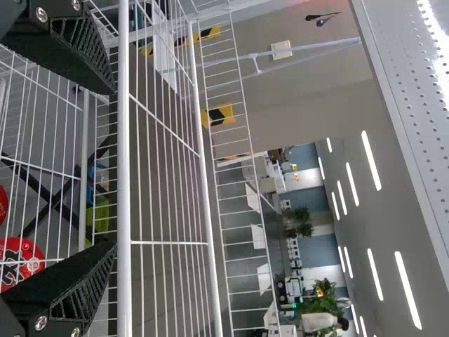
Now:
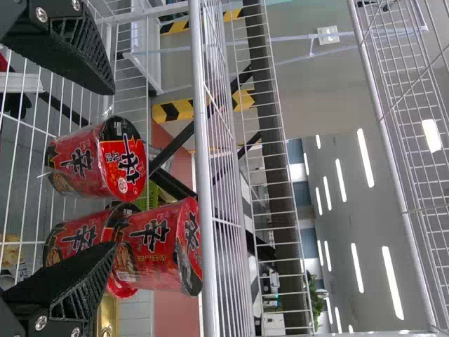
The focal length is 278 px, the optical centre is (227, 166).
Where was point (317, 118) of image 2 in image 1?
[326, 121]
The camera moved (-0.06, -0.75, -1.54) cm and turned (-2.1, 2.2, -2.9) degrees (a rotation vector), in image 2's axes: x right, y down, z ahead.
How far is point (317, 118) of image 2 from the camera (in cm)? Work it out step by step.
Match in image 1: (326, 121)
Lens distortion: small
Without the rotation = (326, 121) rotated by (2.1, -2.2, 2.9) degrees = (317, 116)
Disparity in y = 116 - 118 = -2 px, too small to triangulate
Depth by eye: about 198.5 cm
